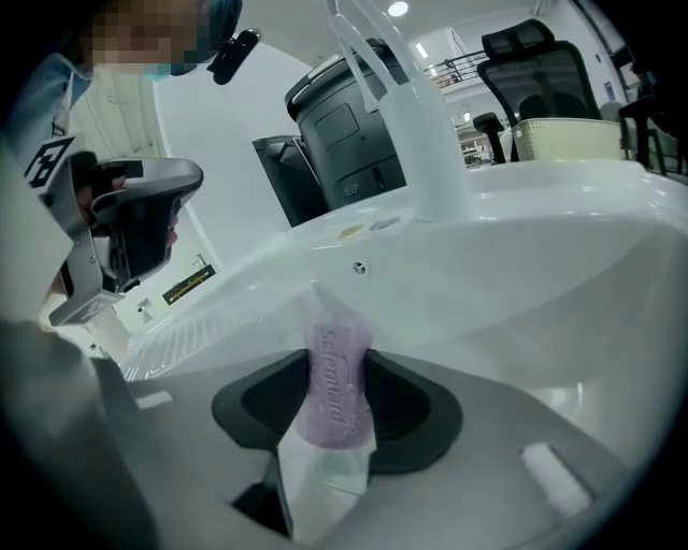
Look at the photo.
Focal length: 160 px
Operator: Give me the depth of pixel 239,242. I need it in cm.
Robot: 37.6 cm.
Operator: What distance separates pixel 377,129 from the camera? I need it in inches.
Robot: 16.4 in.
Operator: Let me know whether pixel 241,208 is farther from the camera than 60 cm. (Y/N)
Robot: N.
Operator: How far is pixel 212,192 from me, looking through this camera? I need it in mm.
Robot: 316 mm.
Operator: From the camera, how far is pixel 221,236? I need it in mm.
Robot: 344 mm.
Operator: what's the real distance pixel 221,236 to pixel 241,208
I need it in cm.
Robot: 9.1 cm.
